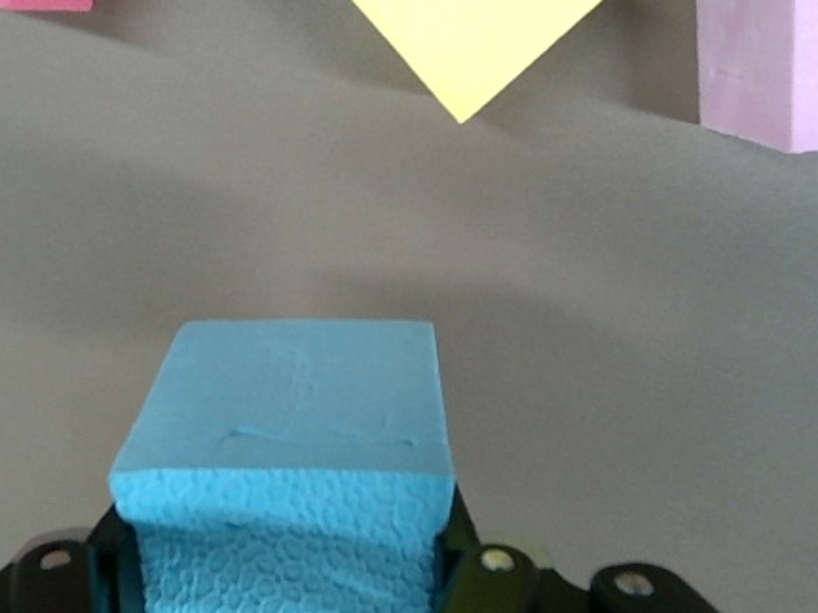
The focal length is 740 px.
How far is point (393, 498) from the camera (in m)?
0.123
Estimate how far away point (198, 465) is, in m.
0.125
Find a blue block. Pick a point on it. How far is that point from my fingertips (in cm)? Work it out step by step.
Where the fingertips would meet: at (295, 519), depth ≈ 16.4 cm
Blue block: at (283, 479), depth ≈ 12.3 cm
Forward = object depth - fingertip depth = 12.3 - 16.4 = -4.1 cm
Right of the fingertips ≈ 0.1 cm
Down from the fingertips ≈ -2.2 cm
Distance = √(forward² + right² + down²) = √((-4.1)² + 0.1² + (-2.2)²) = 4.7 cm
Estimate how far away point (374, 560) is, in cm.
12.6
